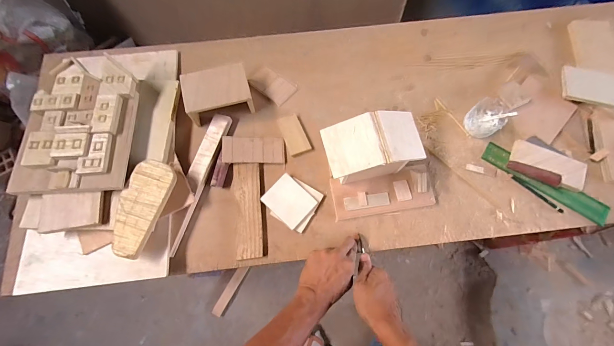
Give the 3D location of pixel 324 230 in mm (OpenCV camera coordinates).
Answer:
(35, 113, 556)

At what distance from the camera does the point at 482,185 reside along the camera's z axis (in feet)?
1.90

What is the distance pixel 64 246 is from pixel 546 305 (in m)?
1.63

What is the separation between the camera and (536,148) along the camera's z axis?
569mm

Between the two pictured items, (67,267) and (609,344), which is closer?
(67,267)

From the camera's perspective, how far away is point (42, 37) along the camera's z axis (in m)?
0.95

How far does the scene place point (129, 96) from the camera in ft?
1.79

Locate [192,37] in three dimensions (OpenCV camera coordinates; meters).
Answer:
(-0.480, -0.566, 1.188)

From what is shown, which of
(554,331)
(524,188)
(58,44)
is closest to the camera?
(524,188)

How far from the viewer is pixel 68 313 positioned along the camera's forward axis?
118.9cm

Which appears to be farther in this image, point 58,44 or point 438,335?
point 438,335

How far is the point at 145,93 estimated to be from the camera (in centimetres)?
57.5

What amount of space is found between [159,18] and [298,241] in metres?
1.10

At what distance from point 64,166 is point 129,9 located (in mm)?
921

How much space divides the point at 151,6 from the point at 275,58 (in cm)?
75.9

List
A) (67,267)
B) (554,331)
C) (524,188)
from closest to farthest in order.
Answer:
(67,267) → (524,188) → (554,331)

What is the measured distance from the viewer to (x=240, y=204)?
1.827 feet

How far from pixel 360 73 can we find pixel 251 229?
41.6 centimetres

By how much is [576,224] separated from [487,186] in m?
0.18

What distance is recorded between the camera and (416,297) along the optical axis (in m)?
1.24

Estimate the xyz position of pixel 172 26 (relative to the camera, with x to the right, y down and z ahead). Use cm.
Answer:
(-54.4, -59.5, 115.1)

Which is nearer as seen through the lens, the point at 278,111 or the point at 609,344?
the point at 278,111

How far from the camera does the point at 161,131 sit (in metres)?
0.56
